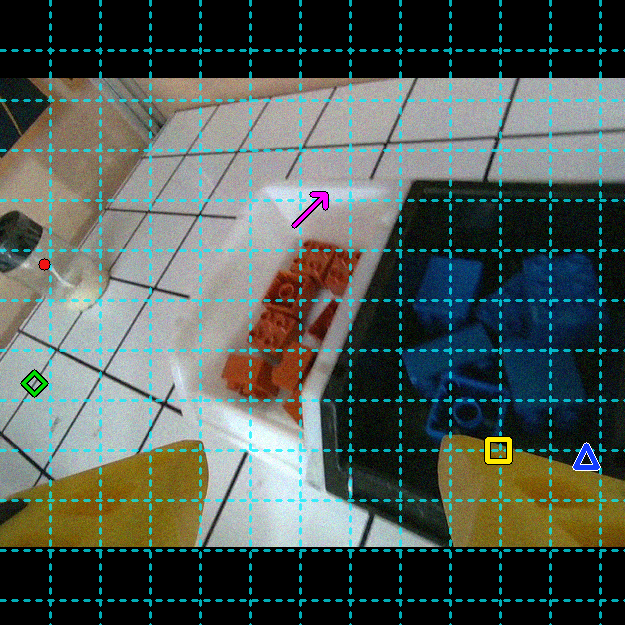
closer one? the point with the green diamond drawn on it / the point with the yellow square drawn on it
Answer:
the point with the yellow square drawn on it
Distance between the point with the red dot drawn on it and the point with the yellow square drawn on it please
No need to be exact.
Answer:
18 inches
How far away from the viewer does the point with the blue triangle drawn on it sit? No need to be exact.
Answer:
7 inches
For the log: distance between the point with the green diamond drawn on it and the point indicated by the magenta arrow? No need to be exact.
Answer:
15 inches
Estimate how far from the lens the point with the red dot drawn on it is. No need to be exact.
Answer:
16 inches
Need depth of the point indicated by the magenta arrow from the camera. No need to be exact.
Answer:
10 inches
